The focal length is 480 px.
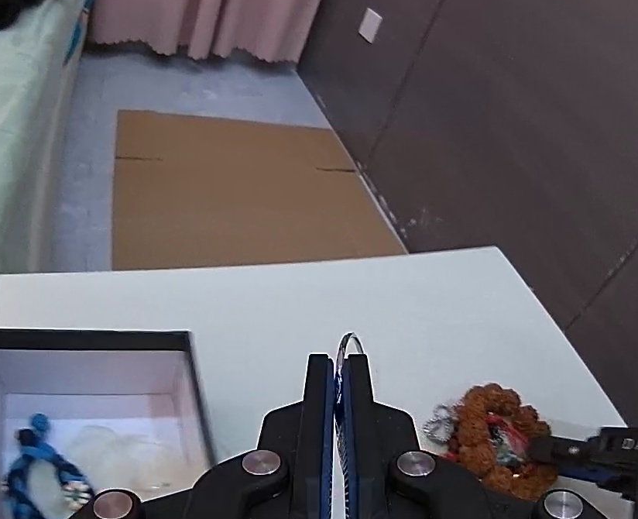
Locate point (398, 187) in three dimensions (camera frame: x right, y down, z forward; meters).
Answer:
(0.203, -0.183, 1.199)

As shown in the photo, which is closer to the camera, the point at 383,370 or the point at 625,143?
the point at 383,370

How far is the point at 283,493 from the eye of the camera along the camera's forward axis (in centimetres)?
7.6

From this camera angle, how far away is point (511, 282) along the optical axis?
0.425 m

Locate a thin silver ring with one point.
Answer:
(354,342)

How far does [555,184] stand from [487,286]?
0.474 metres

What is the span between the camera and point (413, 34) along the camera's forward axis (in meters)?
1.120

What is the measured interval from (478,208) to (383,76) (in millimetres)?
524

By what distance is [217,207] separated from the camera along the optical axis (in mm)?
1066

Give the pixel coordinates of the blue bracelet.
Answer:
(41, 475)

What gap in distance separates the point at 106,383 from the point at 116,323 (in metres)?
0.056

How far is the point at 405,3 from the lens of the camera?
3.735 feet

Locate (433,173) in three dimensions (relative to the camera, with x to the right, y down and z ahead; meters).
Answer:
(0.267, -0.198, 1.075)

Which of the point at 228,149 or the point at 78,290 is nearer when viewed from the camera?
the point at 78,290

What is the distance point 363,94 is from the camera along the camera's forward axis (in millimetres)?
1337

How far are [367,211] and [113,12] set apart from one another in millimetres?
1054

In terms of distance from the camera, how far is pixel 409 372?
1.043 feet

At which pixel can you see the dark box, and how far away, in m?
[80, 403], 0.222 m

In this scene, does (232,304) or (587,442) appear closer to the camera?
(587,442)

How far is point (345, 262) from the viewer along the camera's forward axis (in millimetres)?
380
